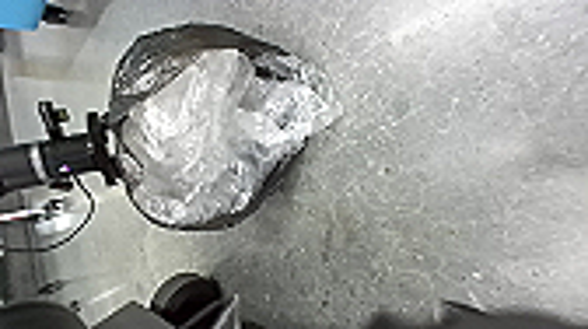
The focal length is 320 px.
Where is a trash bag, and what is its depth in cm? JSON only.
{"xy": [222, 103], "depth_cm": 35.2}
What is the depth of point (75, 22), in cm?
110.1
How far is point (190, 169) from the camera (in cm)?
37.3
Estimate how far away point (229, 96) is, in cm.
35.5
